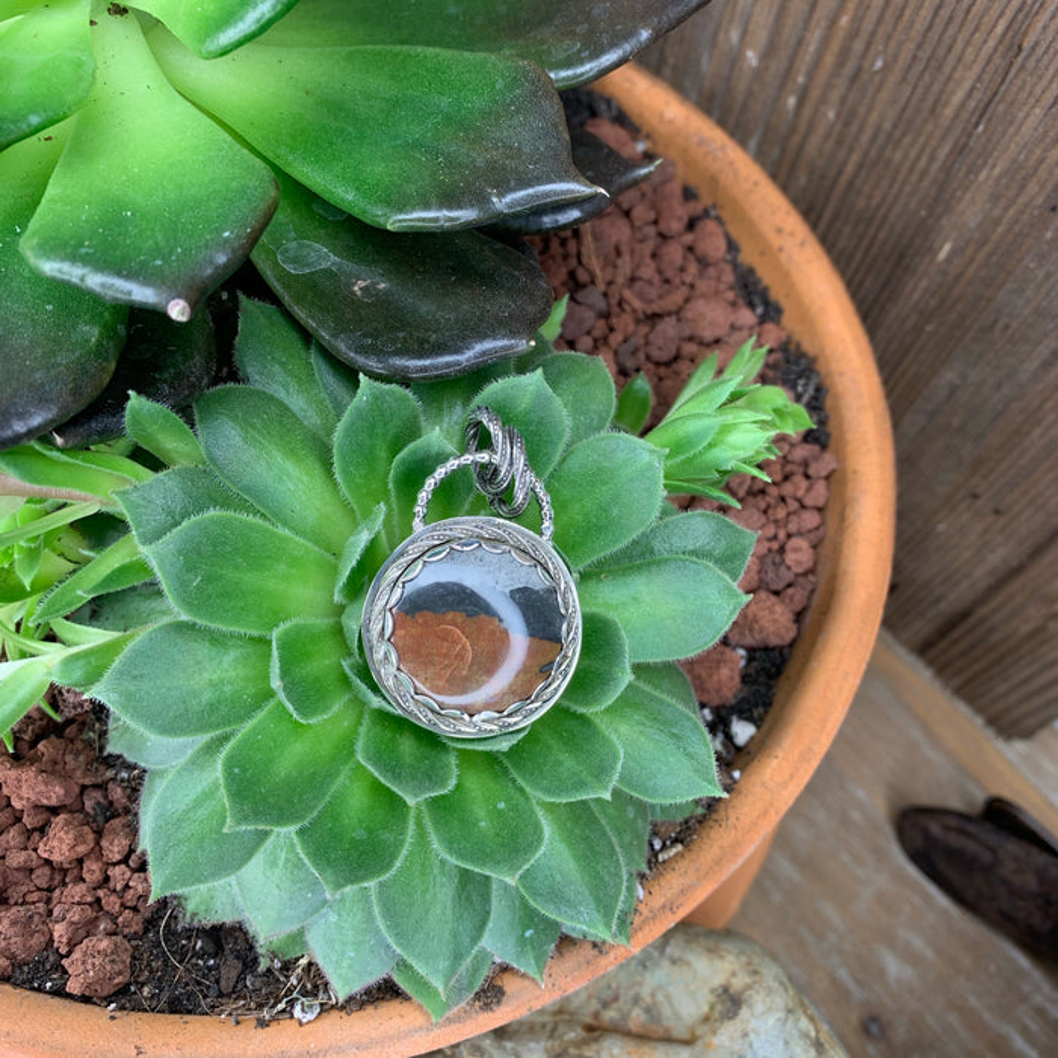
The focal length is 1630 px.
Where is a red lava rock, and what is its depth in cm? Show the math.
Pixel: (98, 966)
Opposite edges: (67, 986), (130, 946)
Span in the image = sqrt((130 - 67)^2 + (986 - 946)^2) = 75 px
Real span ≈ 1.3 cm
Distance from the camera = focal length * real span / span in the image = 1630 * 1.3 / 75 = 28.3 cm
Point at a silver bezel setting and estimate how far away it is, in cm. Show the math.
Pixel: (407, 572)
Opposite edges: (433, 729), (501, 519)
Span in the image = sqrt((501 - 433)^2 + (729 - 519)^2) = 221 px
Real span ≈ 3.3 cm
Distance from the camera = focal length * real span / span in the image = 1630 * 3.3 / 221 = 24.3 cm
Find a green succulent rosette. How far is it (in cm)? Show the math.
Pixel: (316, 714)
Opposite edges: (250, 303), (534, 974)
Span in the image = sqrt((534 - 250)^2 + (974 - 303)^2) = 729 px
Real span ≈ 11.7 cm
Distance from the camera = focal length * real span / span in the image = 1630 * 11.7 / 729 = 26.2 cm
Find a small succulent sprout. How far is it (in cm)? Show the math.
Pixel: (724, 425)
Opposite edges: (667, 488), (767, 348)
Span in the image = sqrt((767 - 667)^2 + (488 - 348)^2) = 172 px
Real span ≈ 3.1 cm
Distance from the camera = focal length * real span / span in the image = 1630 * 3.1 / 172 = 29.4 cm
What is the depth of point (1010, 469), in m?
0.36
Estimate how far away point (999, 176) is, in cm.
31.4
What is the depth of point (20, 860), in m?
0.29
